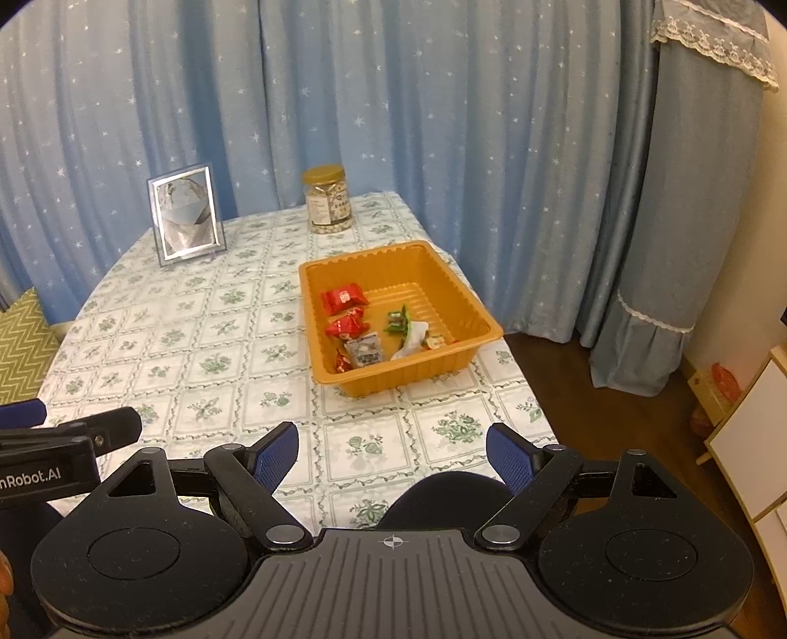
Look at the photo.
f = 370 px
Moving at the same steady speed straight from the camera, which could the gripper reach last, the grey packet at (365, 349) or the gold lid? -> The gold lid.
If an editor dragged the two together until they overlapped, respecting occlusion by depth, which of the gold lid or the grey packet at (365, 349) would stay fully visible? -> The grey packet.
